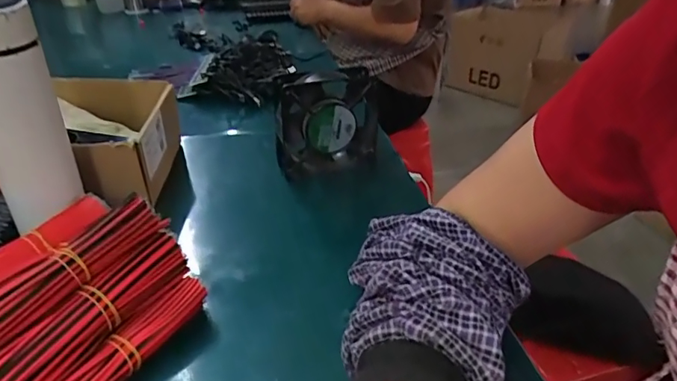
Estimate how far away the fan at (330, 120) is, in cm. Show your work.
Edges: (326, 72), (327, 174)
Actual size ≈ 12.1 cm
Size in the image = √((327 − 326)² + (174 − 72)²) = 102 px
Focal length ≈ 490 px
Distance = focal length × actual size ÷ size in the image = 490 × 12.1 ÷ 102 = 58.1 cm
